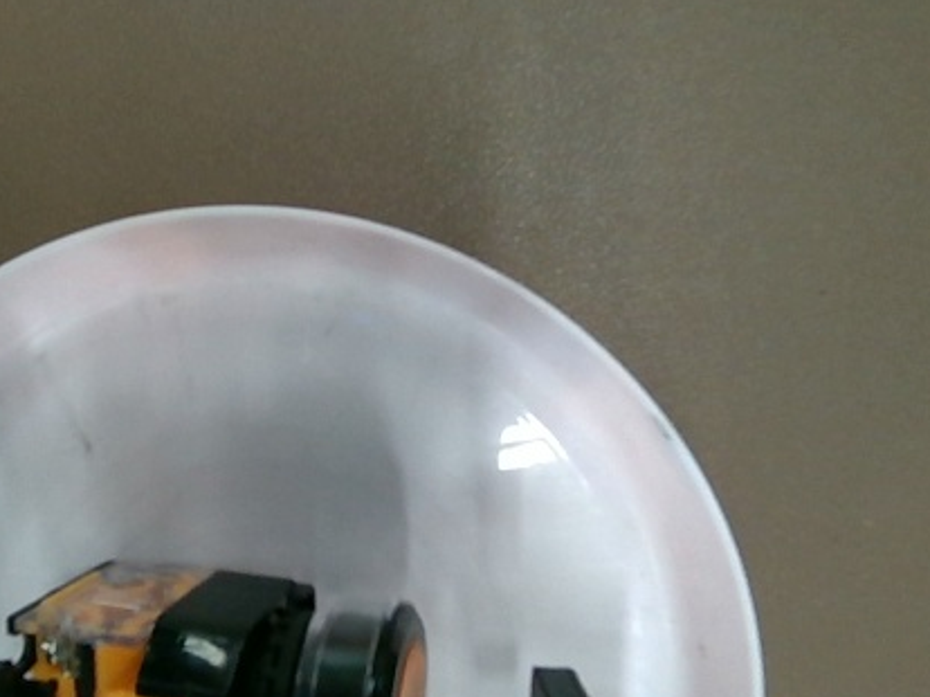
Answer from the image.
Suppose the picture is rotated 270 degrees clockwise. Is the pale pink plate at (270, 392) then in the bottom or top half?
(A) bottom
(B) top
(A)
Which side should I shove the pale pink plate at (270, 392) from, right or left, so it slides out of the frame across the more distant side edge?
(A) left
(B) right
(A)
